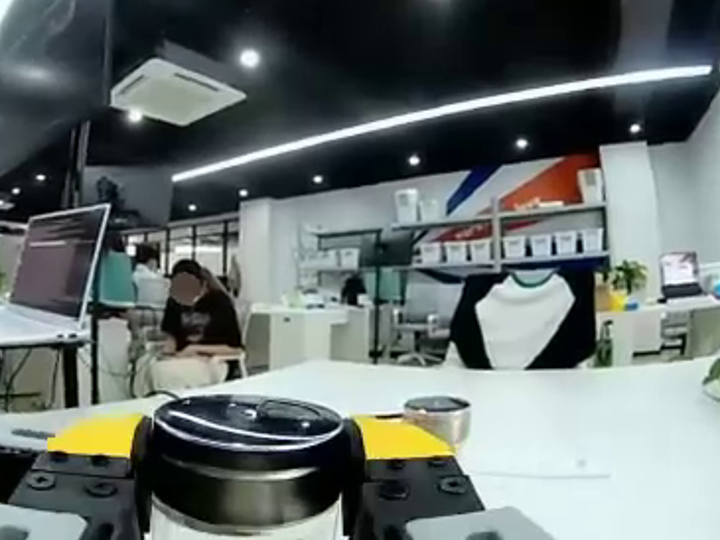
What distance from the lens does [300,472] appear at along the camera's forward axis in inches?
3.53

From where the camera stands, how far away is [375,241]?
4.09 metres

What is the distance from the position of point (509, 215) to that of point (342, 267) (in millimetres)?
2351

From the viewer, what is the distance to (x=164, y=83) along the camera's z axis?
8.934 ft

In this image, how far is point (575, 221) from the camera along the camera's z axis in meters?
4.51

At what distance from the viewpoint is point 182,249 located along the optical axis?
17.950 feet

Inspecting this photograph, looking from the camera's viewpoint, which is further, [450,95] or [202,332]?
[450,95]

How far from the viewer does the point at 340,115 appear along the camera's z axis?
436.4 cm

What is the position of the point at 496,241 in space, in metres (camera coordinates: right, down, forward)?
(1.676, -0.310, 4.883)

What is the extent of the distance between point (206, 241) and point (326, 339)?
2.76 m

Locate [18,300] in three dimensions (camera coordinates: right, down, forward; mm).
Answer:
(-744, 89, 695)

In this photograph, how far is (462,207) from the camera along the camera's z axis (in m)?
5.48

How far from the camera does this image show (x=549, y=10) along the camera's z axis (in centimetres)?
260.4

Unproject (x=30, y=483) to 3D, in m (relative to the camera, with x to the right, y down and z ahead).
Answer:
(-0.057, 0.043, 0.052)

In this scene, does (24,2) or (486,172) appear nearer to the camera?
(24,2)

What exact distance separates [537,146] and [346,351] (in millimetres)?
3509

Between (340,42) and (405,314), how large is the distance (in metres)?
3.17

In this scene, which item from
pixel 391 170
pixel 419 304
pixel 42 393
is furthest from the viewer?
pixel 391 170

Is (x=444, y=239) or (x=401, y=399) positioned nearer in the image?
(x=401, y=399)

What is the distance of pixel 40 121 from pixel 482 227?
198.10 inches

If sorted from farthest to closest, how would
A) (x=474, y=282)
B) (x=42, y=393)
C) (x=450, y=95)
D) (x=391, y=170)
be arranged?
(x=391, y=170), (x=450, y=95), (x=42, y=393), (x=474, y=282)

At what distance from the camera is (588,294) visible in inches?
38.79

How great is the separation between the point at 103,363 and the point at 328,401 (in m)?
1.75
